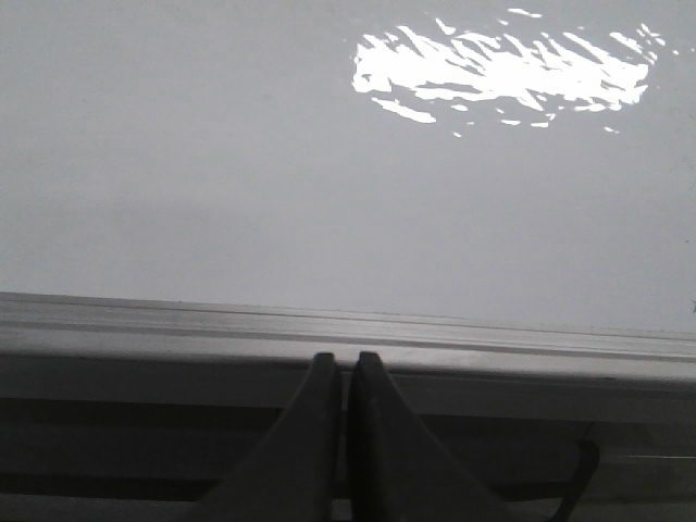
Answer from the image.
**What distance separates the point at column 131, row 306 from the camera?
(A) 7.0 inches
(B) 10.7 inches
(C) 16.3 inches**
A

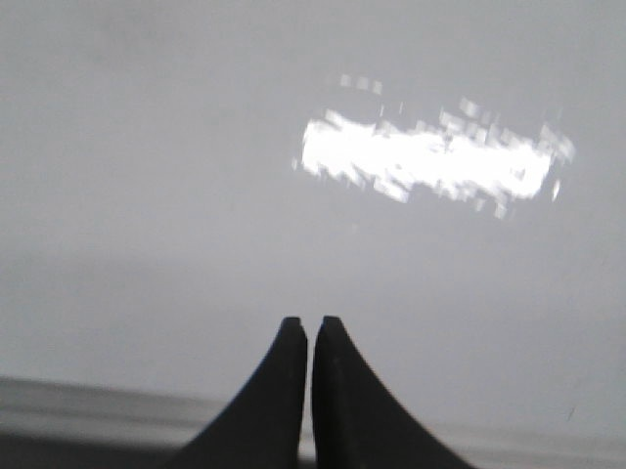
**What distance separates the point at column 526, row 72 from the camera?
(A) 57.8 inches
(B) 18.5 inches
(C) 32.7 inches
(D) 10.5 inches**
D

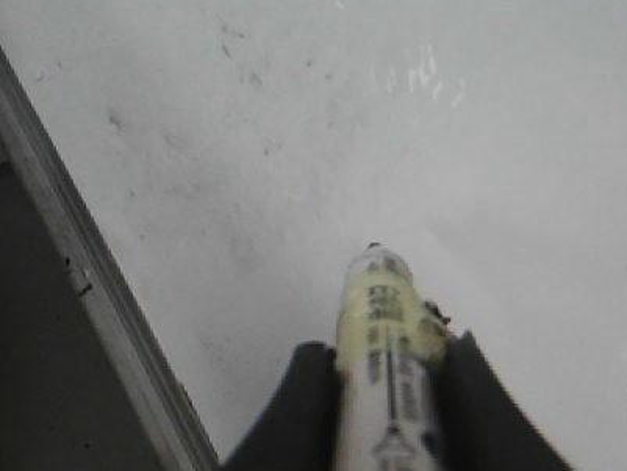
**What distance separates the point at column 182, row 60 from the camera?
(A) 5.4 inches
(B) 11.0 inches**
B

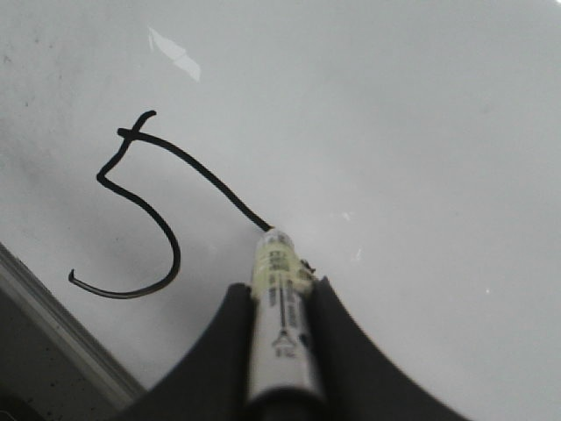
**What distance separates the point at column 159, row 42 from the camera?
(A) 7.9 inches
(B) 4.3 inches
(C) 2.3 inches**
A

